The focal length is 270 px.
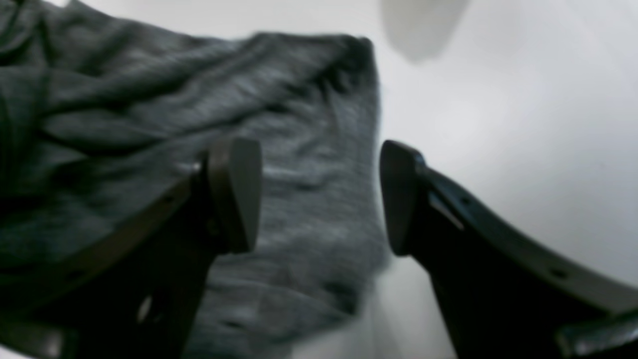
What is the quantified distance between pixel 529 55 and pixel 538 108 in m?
0.064

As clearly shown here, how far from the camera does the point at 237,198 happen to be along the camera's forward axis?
8.2 cm

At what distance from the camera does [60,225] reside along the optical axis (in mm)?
144

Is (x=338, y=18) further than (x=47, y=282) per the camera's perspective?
Yes

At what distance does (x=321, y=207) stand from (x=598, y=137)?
1.060 ft

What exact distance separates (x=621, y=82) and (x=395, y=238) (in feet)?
1.409

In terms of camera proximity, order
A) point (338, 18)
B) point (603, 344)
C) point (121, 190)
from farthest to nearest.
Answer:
point (338, 18)
point (121, 190)
point (603, 344)

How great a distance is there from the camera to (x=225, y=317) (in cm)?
16.5

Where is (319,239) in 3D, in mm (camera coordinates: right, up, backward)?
(0, -40, -184)

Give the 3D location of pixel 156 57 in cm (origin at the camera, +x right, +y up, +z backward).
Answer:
(-10.9, 8.2, -18.3)

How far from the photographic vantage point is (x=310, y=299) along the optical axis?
6.93 inches

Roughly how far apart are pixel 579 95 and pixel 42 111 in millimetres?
465

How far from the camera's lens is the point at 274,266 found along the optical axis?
0.175 metres

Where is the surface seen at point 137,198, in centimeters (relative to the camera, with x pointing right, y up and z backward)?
(-10.5, -1.1, -15.7)

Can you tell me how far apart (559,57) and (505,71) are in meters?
0.091

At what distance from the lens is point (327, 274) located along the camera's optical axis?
7.14 inches

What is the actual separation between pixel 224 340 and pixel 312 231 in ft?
0.275

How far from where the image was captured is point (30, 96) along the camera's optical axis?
0.487 feet

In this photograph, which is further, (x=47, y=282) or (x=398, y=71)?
(x=398, y=71)

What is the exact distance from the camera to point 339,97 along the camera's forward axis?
21.5cm

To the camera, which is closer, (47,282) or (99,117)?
(47,282)

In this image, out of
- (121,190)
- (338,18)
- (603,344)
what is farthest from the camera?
(338,18)

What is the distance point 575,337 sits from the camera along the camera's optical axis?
4.2 cm
